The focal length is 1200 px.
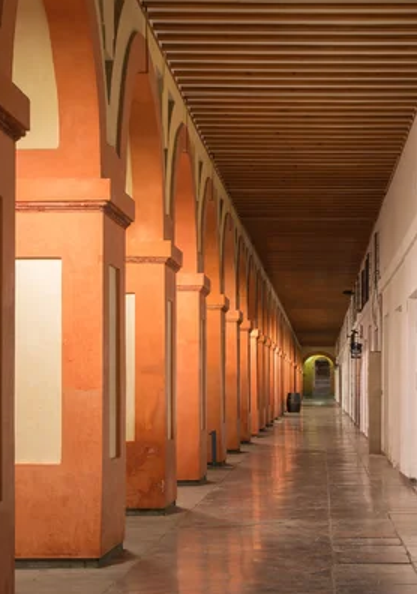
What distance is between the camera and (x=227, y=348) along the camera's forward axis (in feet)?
76.1

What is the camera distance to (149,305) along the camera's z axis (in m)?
12.7

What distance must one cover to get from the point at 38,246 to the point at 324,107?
6.45 m

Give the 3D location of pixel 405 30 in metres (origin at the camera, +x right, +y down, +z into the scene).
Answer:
(1.94, -2.62, 11.76)

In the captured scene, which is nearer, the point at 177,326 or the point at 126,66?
the point at 126,66

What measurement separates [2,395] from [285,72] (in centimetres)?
772

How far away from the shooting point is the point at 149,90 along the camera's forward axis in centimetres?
1160

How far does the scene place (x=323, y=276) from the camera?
37484 mm

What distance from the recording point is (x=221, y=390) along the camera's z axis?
19971mm

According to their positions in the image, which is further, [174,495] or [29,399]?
[174,495]

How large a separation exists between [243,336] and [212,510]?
13939mm

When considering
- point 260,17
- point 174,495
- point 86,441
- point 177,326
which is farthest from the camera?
point 177,326

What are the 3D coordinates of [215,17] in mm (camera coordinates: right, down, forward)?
(64, -2669, 11418)

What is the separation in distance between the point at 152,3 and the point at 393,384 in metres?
10.5

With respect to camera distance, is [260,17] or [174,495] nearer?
[260,17]

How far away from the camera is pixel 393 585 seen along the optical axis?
863 cm

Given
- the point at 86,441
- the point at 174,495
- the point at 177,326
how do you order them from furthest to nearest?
the point at 177,326
the point at 174,495
the point at 86,441

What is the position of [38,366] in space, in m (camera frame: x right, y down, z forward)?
(-1.33, 0.55, 9.44)

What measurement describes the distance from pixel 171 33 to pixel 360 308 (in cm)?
2080

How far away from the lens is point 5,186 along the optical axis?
6465 mm

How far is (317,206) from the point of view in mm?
22837

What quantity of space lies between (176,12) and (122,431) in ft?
13.1

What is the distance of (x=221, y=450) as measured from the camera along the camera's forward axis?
20.2 meters
